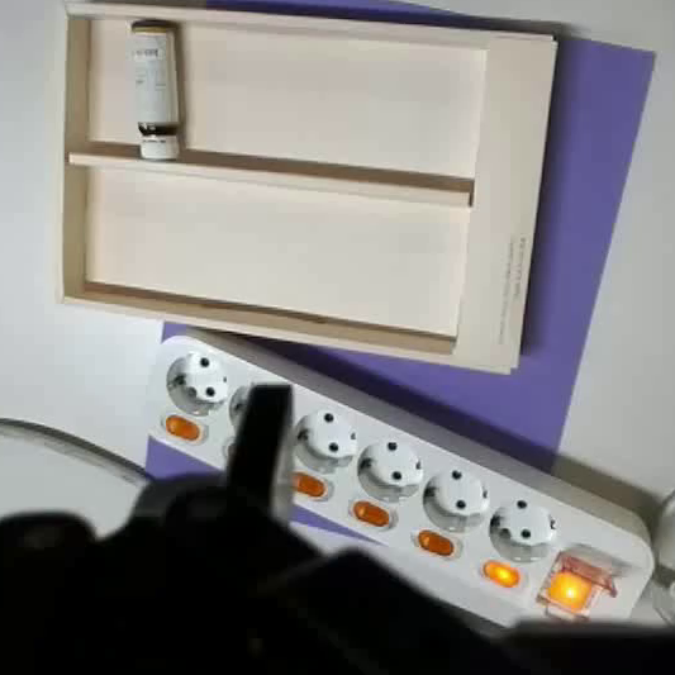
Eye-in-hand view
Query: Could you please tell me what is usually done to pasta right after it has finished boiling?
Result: It is drained.
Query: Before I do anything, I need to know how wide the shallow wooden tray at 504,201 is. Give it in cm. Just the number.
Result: 18.8
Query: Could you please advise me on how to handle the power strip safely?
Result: Hold it by its plastic casing with dry grippers or hands, and keep anything metal out of the sockets.
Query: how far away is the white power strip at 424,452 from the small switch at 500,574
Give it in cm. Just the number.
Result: 8.6
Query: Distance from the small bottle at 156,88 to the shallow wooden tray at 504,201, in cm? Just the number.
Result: 21.1
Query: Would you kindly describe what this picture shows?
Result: A pale wooden tray with two compartments and a small bottle in it sits above a white multi-socket power strip, with a purple sheet beneath them and a dark, blurry gripper in the foreground.
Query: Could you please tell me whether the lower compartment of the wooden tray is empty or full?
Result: The lower compartment of the wooden tray is empty.
